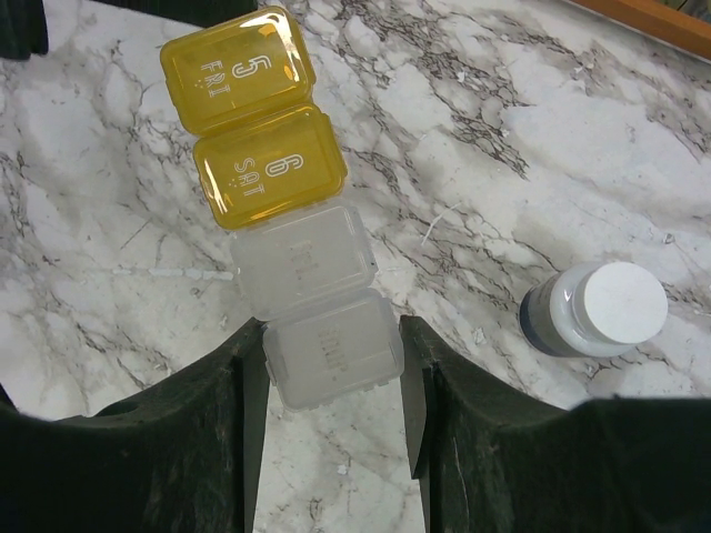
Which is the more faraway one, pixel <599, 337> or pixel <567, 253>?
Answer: pixel <567, 253>
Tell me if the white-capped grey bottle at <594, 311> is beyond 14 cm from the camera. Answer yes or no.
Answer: yes
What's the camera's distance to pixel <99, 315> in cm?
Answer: approx. 30.8 cm
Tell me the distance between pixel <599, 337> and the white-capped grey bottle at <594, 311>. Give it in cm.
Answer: approx. 1.3 cm
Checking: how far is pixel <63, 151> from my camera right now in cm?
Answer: approx. 33.7 cm
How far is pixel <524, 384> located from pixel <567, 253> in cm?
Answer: approx. 9.2 cm
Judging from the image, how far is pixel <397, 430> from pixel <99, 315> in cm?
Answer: approx. 22.2 cm
